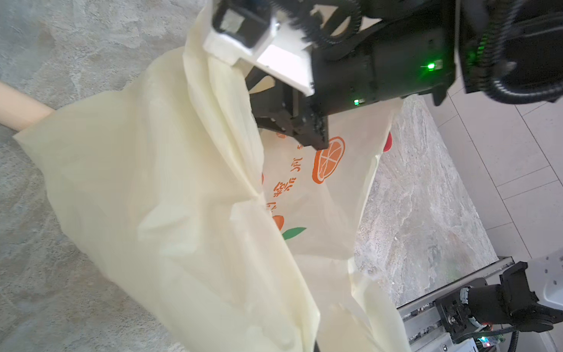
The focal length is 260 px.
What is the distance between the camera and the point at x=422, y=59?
6.2 in
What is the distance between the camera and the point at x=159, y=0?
15.6 in
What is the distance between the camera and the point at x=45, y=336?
8.2 in
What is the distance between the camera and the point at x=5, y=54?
10.8 in
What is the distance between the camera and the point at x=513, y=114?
25.5 in
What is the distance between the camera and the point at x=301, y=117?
7.7 in
